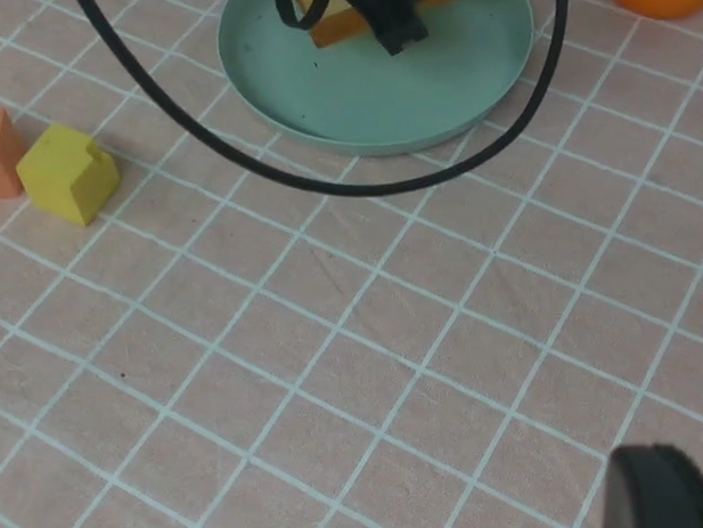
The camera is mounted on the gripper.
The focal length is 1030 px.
Tell me which of the spot at pixel (x=432, y=283) and the spot at pixel (x=509, y=520) is more distant from the lens.
=> The spot at pixel (x=432, y=283).
Tell me which of the spot at pixel (x=58, y=309) and the spot at pixel (x=552, y=29) is more distant from the lens.
=> The spot at pixel (x=552, y=29).
Tell me which of the spot at pixel (x=401, y=10) and the spot at pixel (x=327, y=137) is more distant from the lens.
=> The spot at pixel (x=327, y=137).
